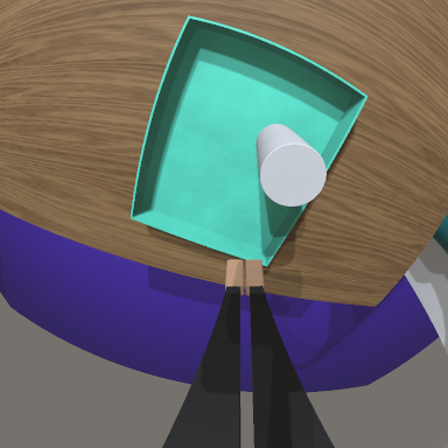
The TCP must translate sideways to align with the tray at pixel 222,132, by 2 cm left.
The side of the gripper that the cylinder is on is the right.
The straight-line distance between the gripper tips and the spot at pixel 334,0 is 24 cm.
The lateral move that lines the hand up with the spot at pixel 386,135 is 15 cm right.
The camera sees the tray at a depth of 19 cm.
Measured at the fingertips, my distance to the spot at pixel 76,99 is 24 cm.
